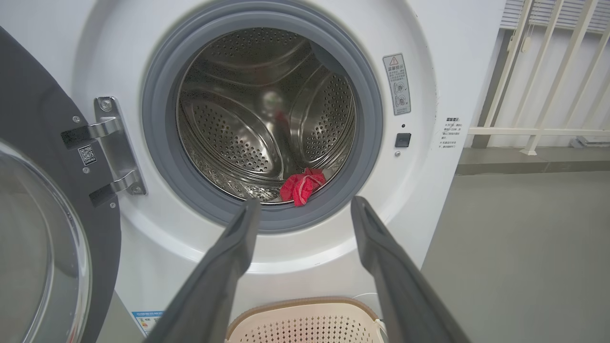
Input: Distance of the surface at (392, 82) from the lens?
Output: That's 326 mm.
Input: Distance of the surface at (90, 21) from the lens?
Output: That's 239 mm.
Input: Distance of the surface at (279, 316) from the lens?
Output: That's 481 mm.
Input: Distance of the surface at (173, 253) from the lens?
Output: That's 394 mm.
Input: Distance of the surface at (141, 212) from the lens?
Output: That's 372 mm.
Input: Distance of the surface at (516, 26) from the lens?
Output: That's 1198 mm.
